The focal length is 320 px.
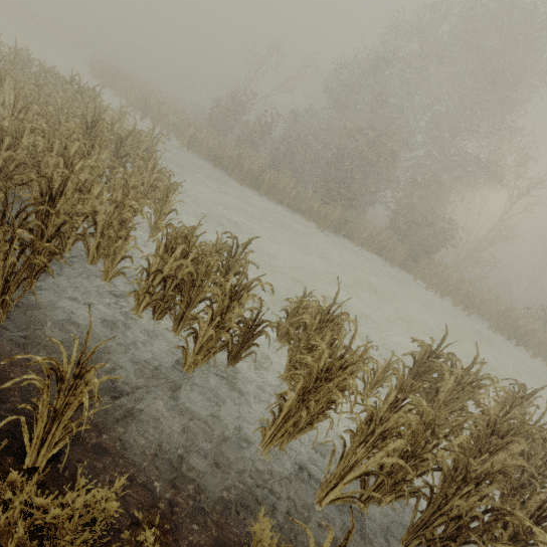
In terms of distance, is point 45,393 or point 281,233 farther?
point 281,233

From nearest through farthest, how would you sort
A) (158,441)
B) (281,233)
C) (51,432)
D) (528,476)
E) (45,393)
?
(45,393) < (51,432) < (158,441) < (528,476) < (281,233)

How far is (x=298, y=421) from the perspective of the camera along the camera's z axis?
4218 mm

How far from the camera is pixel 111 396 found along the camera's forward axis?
3.78 meters

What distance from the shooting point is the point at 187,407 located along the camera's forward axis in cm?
424

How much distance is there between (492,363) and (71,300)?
15.5 metres

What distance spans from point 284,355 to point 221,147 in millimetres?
18827

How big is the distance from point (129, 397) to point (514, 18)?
89.7 feet

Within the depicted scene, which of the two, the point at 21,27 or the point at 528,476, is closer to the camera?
the point at 528,476

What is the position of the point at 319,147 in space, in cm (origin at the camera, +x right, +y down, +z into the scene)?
(370, -1044, 2623)

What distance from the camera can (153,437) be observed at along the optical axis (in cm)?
365

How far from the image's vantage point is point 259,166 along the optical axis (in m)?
20.8

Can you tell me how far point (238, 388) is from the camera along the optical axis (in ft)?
16.6

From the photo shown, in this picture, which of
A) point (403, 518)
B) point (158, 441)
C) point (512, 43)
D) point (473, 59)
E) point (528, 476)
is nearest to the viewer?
point (158, 441)

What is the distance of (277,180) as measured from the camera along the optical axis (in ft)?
65.0

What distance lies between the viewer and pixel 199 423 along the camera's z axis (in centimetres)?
413

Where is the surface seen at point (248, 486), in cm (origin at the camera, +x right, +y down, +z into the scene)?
(-29, 242, 379)

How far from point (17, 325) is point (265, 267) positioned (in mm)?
6957

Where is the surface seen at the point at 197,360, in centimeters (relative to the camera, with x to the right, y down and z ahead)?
(-109, 122, 457)

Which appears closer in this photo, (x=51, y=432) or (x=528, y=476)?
(x=51, y=432)

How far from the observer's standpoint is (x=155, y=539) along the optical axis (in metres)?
2.86

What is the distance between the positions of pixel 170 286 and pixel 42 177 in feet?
7.22
